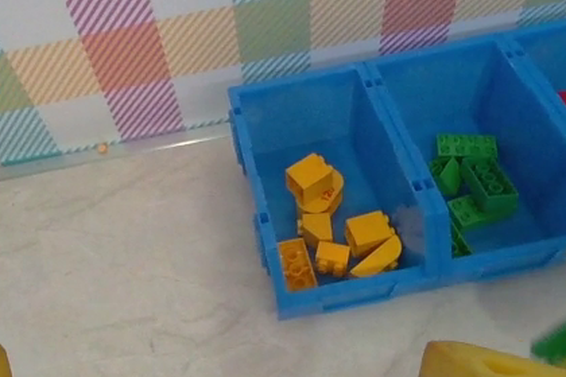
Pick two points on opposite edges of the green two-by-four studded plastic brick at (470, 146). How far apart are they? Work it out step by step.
Actual span: about 6.4 cm
Edges: (437, 145), (496, 147)
Apparent span = sqrt((496 - 437)^2 + (147 - 145)^2) = 59 px
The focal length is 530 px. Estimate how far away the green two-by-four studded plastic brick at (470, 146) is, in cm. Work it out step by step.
Distance = focal length * actual span / apparent span = 530 * 6.4 / 59 = 57.5 cm
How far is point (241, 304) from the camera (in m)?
0.553
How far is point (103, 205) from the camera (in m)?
0.654
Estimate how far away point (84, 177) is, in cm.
68.4
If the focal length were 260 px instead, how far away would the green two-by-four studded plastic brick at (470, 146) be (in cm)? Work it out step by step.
Distance = focal length * actual span / apparent span = 260 * 6.4 / 59 = 28.2 cm
